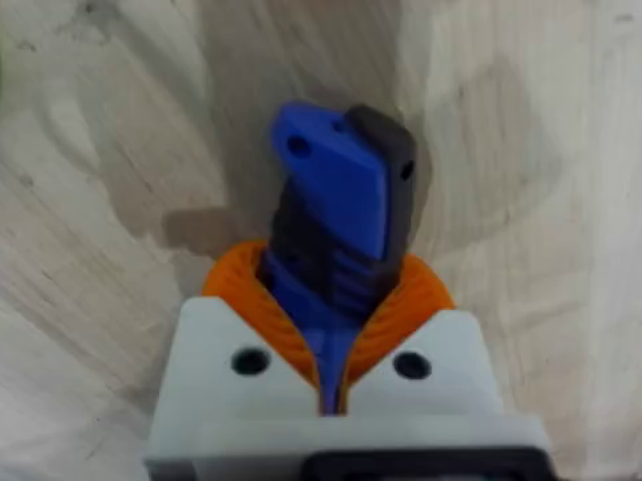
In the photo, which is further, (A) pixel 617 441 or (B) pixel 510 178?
(A) pixel 617 441

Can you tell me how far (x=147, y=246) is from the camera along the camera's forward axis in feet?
0.595

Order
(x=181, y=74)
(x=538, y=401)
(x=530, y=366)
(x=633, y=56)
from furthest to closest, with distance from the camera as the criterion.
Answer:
(x=538, y=401)
(x=530, y=366)
(x=633, y=56)
(x=181, y=74)

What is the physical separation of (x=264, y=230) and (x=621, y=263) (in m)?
0.176

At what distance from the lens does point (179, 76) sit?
0.142 metres

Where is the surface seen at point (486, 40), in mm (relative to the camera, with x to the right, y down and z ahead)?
(51, -62, 152)

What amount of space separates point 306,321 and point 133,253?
7.0cm

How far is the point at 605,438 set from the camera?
0.381 meters

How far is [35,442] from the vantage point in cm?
25.1

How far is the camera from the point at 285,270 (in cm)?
17.2

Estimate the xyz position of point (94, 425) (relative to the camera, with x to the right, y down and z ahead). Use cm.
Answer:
(-11.6, 9.5, 25.1)

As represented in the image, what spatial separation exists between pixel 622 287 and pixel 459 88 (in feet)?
0.526

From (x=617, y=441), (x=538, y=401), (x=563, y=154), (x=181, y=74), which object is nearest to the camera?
(x=181, y=74)

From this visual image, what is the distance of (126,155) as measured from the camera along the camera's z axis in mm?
156

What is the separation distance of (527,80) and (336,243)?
0.277ft

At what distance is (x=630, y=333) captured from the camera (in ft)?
0.930

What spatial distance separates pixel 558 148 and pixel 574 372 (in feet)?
0.578

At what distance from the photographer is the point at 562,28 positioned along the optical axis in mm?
154

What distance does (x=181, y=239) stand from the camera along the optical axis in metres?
0.182

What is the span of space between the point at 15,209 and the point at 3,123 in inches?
1.26

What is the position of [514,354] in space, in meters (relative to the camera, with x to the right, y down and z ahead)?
(0.108, 0.064, 0.277)

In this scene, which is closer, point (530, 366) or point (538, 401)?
point (530, 366)

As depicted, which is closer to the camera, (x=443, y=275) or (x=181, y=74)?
(x=181, y=74)
